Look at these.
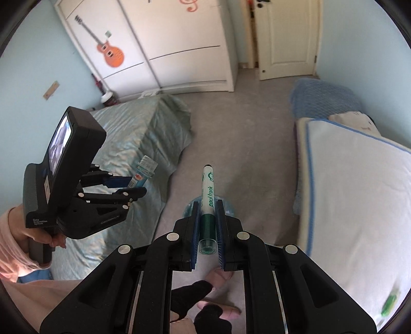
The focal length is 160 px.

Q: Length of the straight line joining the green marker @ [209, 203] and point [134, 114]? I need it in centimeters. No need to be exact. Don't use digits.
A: ninety-two centimetres
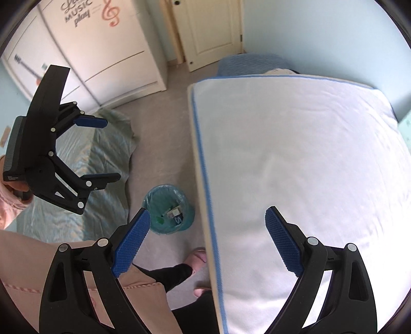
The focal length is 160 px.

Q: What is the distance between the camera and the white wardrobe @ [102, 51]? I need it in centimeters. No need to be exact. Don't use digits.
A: eighty-eight centimetres
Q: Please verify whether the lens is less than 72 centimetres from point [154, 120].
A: no
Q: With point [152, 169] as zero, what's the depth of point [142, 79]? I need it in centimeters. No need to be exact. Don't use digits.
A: twenty-three centimetres
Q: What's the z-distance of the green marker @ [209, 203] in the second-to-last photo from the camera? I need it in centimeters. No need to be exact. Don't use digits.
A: twelve centimetres
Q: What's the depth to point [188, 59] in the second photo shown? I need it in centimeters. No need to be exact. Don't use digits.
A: one hundred thirty-nine centimetres
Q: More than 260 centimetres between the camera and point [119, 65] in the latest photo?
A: no
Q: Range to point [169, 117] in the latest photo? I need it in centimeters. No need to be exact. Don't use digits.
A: one hundred twenty-seven centimetres
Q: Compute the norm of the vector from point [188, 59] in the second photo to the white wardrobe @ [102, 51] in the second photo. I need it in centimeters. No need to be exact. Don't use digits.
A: ninety centimetres
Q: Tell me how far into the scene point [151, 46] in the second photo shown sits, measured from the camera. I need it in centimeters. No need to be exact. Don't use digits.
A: one hundred five centimetres
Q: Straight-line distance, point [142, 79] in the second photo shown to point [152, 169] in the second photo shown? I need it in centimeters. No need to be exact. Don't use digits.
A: ninety-six centimetres
